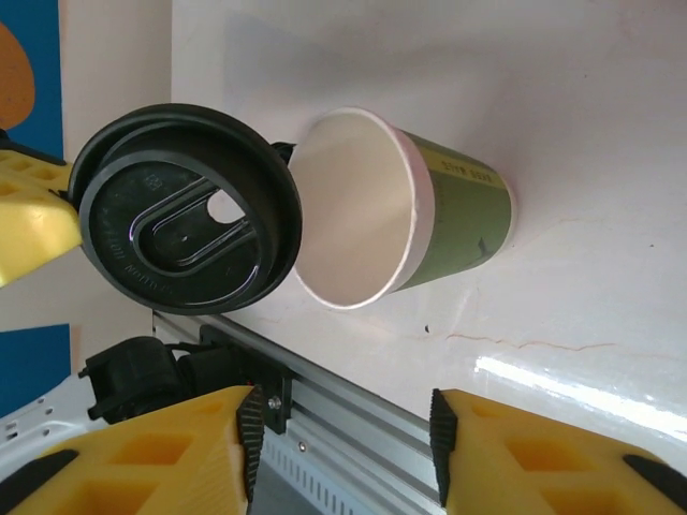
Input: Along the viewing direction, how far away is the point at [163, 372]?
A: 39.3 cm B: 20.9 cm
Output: A
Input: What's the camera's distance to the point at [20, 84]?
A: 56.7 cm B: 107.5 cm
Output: A
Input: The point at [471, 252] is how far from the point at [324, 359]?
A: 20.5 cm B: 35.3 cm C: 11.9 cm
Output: A
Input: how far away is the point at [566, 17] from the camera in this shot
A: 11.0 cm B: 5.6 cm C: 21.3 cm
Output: C
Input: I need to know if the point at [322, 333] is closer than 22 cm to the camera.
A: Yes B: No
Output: B
